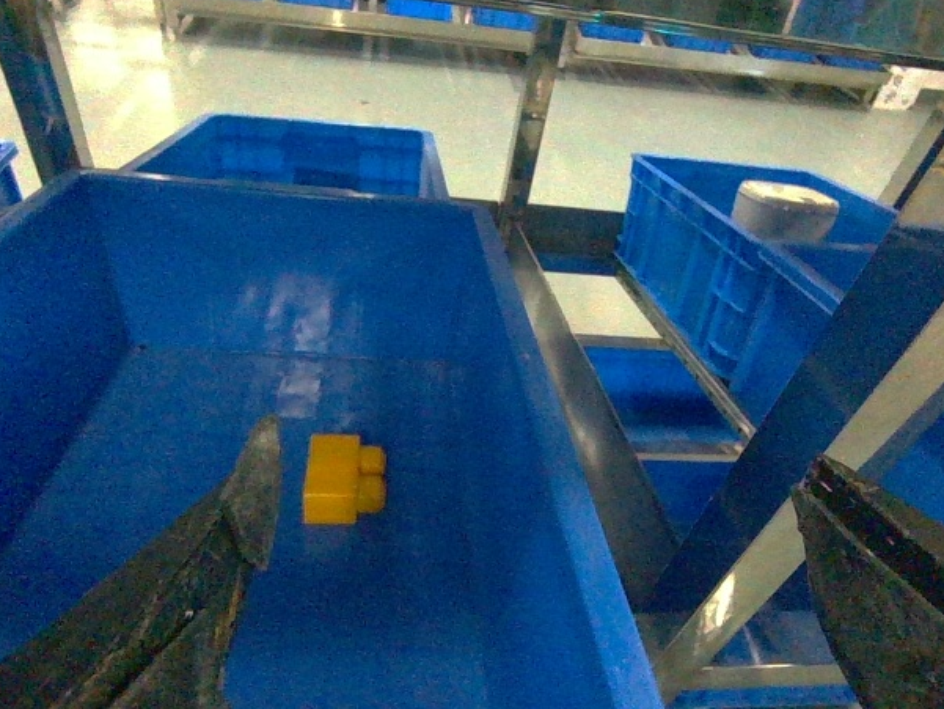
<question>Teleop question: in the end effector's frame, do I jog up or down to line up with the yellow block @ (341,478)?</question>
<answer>The gripper should go down.</answer>
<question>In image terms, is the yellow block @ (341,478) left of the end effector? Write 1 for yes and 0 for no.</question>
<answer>1</answer>
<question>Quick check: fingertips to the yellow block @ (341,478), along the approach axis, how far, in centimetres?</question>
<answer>I'd say 26.5 cm.</answer>
